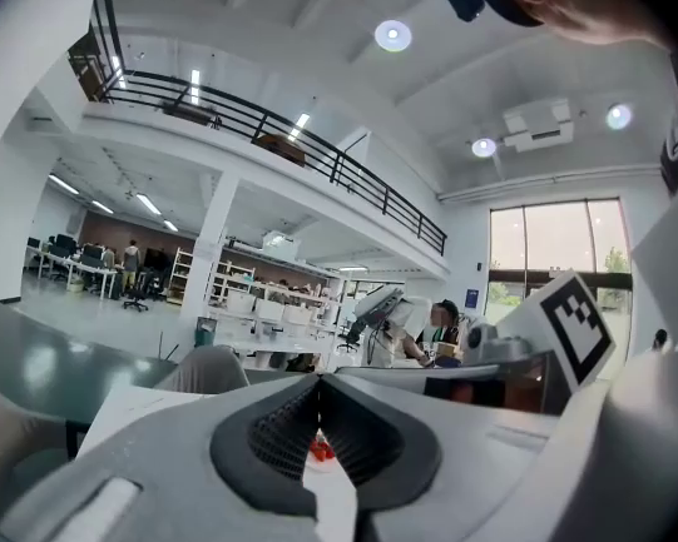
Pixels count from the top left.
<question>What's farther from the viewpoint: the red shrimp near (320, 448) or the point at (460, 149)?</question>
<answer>point at (460, 149)</answer>
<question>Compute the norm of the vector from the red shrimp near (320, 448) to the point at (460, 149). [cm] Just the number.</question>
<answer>647.8</answer>
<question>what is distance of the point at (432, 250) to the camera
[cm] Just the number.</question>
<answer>420.0</answer>
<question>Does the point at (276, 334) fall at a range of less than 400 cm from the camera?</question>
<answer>yes</answer>
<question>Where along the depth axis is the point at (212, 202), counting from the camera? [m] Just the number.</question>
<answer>1.823</answer>
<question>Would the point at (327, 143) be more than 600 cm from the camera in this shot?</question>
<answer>no</answer>
